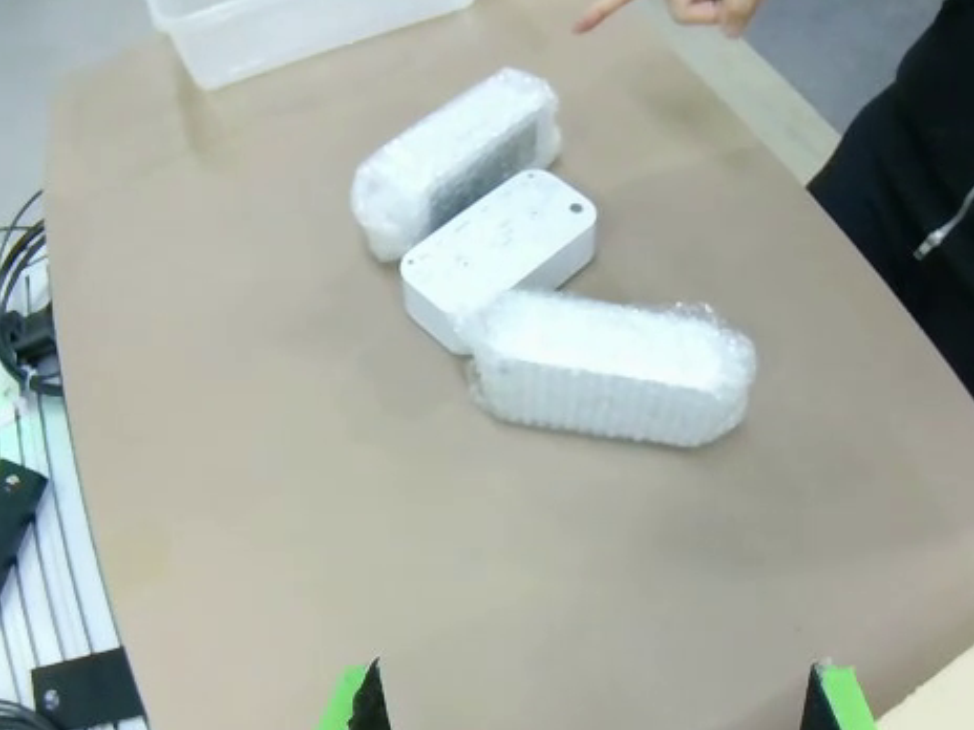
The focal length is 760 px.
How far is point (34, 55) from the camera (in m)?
2.008
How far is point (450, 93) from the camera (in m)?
0.609
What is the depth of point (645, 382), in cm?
41.3
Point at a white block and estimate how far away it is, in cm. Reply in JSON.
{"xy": [527, 235], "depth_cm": 48.6}
